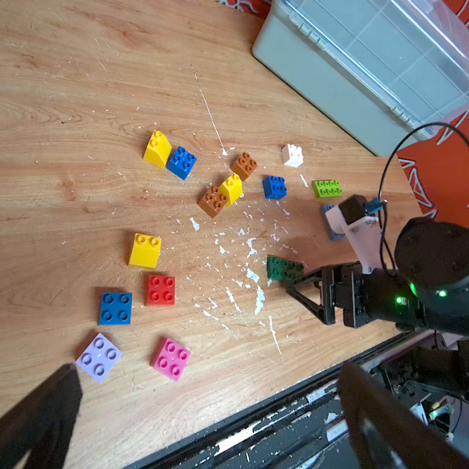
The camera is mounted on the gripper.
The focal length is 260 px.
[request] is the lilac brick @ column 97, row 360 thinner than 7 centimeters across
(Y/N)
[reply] Y
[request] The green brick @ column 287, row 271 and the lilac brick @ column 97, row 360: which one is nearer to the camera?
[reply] the lilac brick
